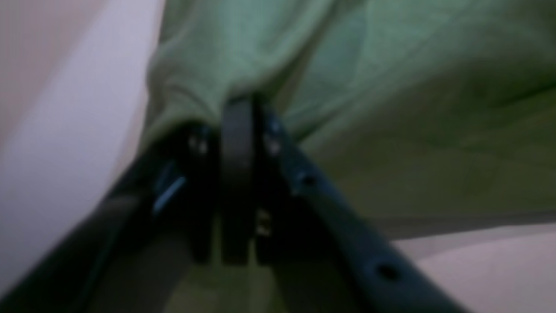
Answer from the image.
Prompt: depth of the point at (26,10)
Roughly is fine.
Response: 0.24 metres

Prompt: So how far away from us is the point at (554,202) in this picture? Roughly is fine.
Response: 0.16 metres

Prompt: Which object lies further away from the lens, the point at (136,112) or the point at (391,39)?
Response: the point at (136,112)

Prompt: What's the distance to the point at (501,133) from the camera position? Roughly is fine.
Response: 0.16 metres

